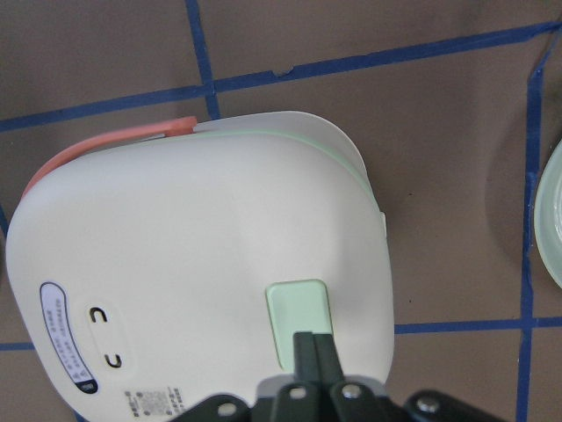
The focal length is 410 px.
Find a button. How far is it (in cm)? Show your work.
Pixel: (297, 303)
Endpoints: (272, 329), (330, 319)
Size in the image = sqrt((330 - 272)^2 + (329 - 319)^2) = 59 px
True size ≈ 2.5 cm
Distance from the camera = focal length * true size / size in the image = 410 * 2.5 / 59 = 17.4 cm
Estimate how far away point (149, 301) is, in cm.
17.9
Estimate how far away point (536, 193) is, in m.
0.32
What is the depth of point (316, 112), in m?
0.32
